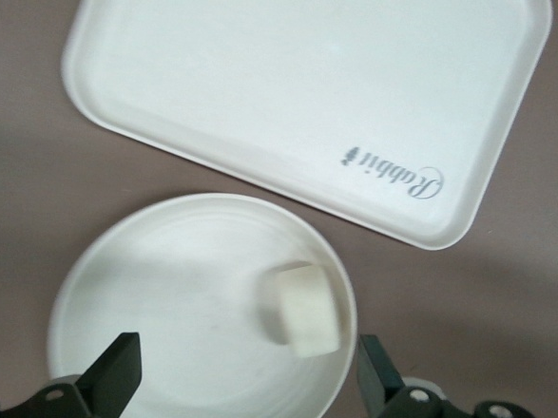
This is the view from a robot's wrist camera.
> Next, the distance between the bun at [302, 308] and point [91, 206]. Reply in plain English.
The distance is about 156 millimetres.
> Tell me the distance between the camera and point [545, 36]. Reply in plain English.
I'd say 296 millimetres.
> Is the bun at [302, 308] nearer the camera than point [92, 408] is?
No.
> camera to point [512, 34] distance pls
Reply in plain English.
Looks like 292 millimetres.
> Give me the range from the camera to point [41, 243]. Reply in plain English.
Maybe 232 millimetres.
> Range to point [22, 103]? Reply in plain English.
Close to 221 millimetres.
> I'd like to know which is nearer the camera: point [91, 206] or point [369, 294]. Reply in plain English.
It looks like point [91, 206] is nearer.
